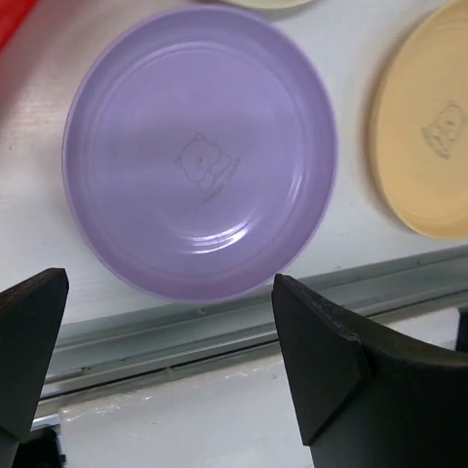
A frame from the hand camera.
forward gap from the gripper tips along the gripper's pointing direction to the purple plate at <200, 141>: 0.149 m
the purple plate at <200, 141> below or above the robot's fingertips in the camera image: above
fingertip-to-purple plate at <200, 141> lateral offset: right: 0.018 m
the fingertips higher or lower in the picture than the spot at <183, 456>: higher
